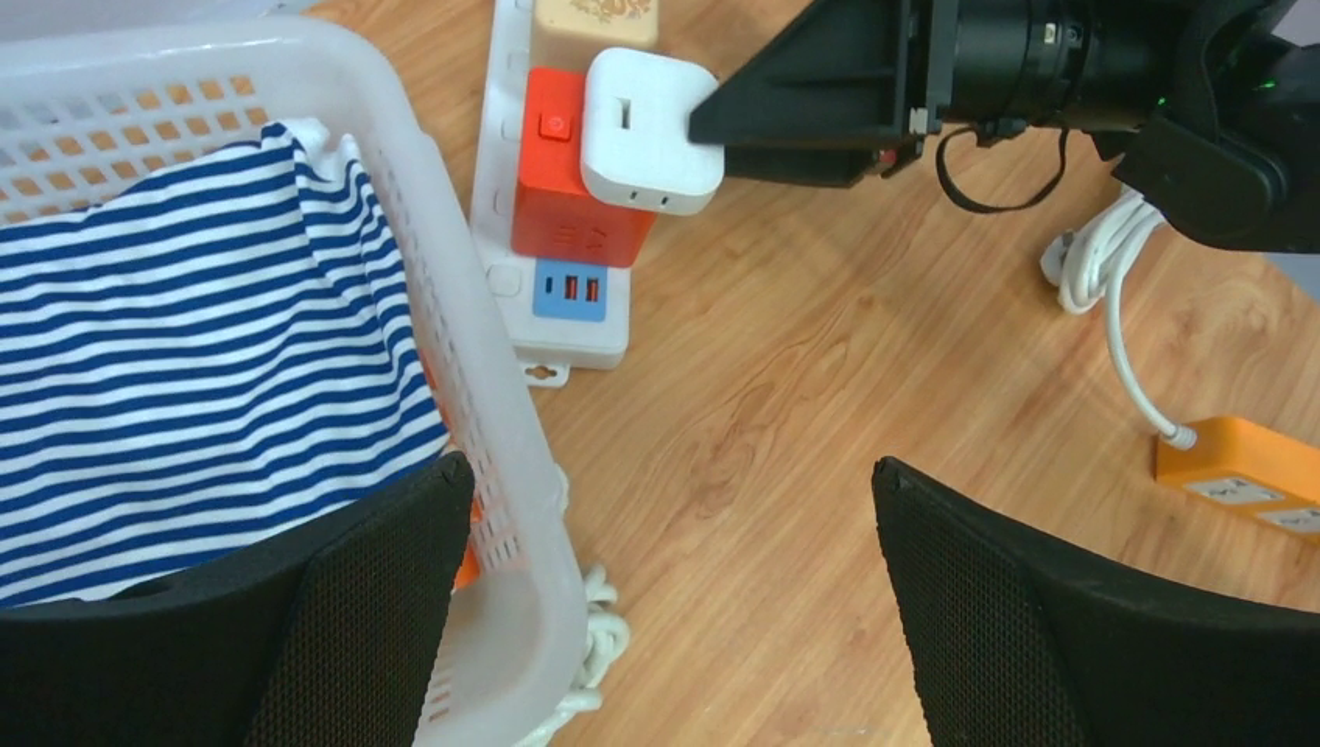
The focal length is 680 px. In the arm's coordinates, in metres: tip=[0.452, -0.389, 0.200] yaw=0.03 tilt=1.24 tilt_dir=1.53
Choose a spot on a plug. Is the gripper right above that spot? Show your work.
Plug: at (648, 170)
Spot straight below the gripper: (598, 553)
Error right in the image: about 0.002 m
Error up in the image: about 0.132 m
Image right, in the arm's axes = (cos(yaw), sin(yaw)) = (cos(0.03), sin(0.03)) = (1.000, 0.030)
Image up, in the arm's axes = (-sin(yaw), cos(yaw)) = (-0.030, 1.000)
Move = error right * image right + error up * image up = 0.002 * (1.000, 0.030) + 0.132 * (-0.030, 1.000) = (-0.002, 0.132) m
New position = tip + move = (0.452, -0.389) + (-0.002, 0.132) = (0.450, -0.257) m
Distance to move = sqrt((-0.002)^2 + 0.132^2) = 0.132 m
Lined up (within 0.02 m)? 0.132 >= 0.02, so no
